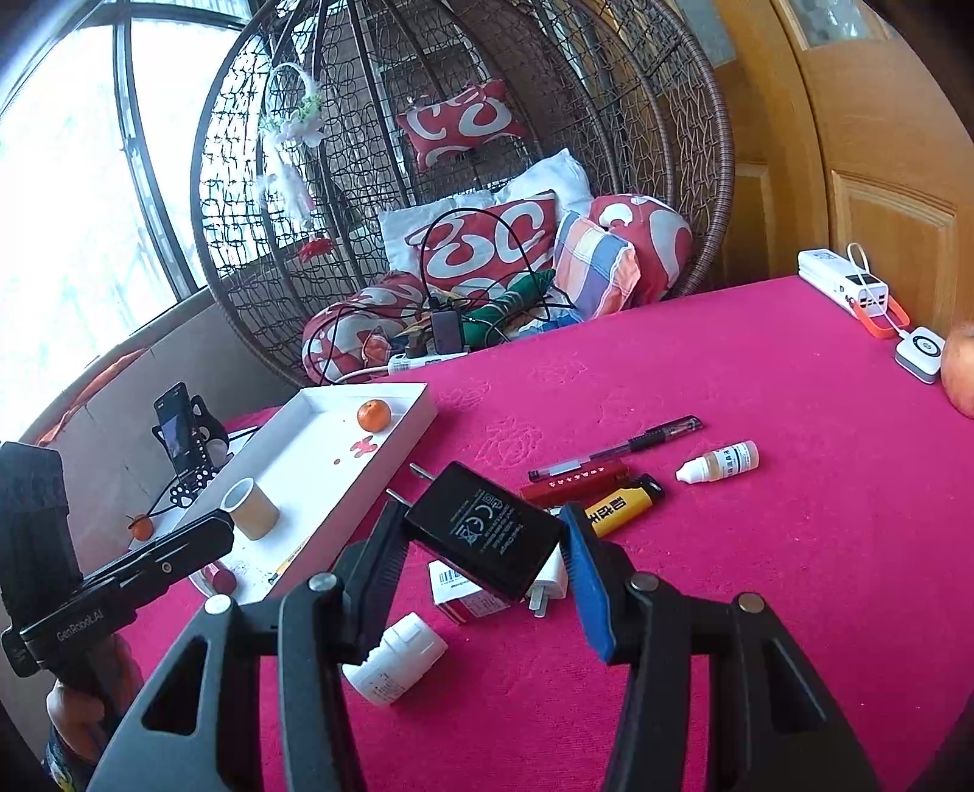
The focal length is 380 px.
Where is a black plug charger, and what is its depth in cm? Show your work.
Location: (484, 537)
Edge pixels: (424, 492), (542, 567)
Span in the image = sqrt((542 - 424)^2 + (567 - 492)^2) = 140 px
True span: about 4.3 cm
Depth = focal length * true span / span in the image = 380 * 4.3 / 140 = 11.7 cm
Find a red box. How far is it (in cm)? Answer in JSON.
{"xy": [573, 482], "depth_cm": 25.2}
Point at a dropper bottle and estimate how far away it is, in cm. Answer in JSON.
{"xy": [719, 462], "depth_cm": 21.3}
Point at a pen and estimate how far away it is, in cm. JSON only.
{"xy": [615, 454], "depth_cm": 27.7}
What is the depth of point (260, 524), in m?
0.333
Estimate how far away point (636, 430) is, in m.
0.293
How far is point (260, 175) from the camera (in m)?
0.622
